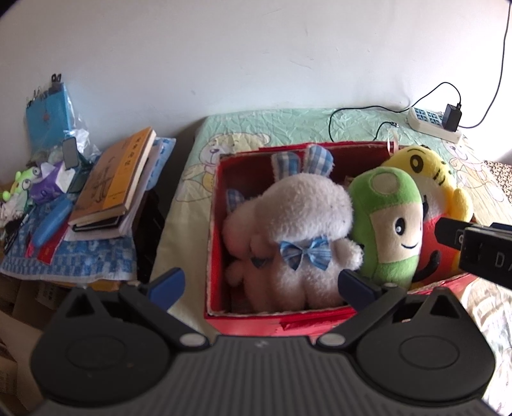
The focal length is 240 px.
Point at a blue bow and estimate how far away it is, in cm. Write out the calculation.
Position in the image: (317, 252)
Opposite edges: (283, 258), (331, 252)
Span in the image = sqrt((331 - 283)^2 + (258 - 252)^2) = 48 px
True span: about 3.9 cm
Depth = focal length * true span / span in the image = 240 * 3.9 / 48 = 19.5 cm
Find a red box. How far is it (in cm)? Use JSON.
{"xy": [246, 172], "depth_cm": 30.1}
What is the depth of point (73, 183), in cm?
53.2
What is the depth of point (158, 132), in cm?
65.3
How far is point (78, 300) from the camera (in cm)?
6.8
